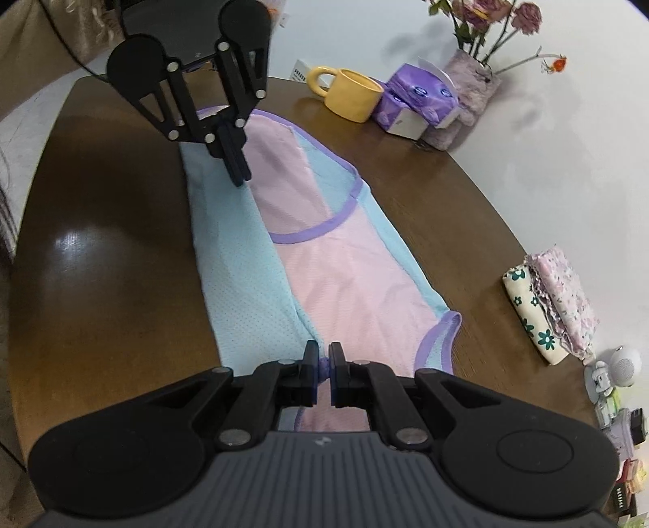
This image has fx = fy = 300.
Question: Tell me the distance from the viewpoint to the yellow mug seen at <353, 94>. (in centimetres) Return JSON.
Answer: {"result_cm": 47.6}

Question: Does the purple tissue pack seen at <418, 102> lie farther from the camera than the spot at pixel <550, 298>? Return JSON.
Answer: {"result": true}

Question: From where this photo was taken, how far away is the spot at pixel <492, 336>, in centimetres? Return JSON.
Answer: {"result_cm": 33.7}

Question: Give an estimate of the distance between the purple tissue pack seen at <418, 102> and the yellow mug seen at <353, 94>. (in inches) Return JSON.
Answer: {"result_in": 5.0}

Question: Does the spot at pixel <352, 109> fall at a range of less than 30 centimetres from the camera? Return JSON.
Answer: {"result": false}

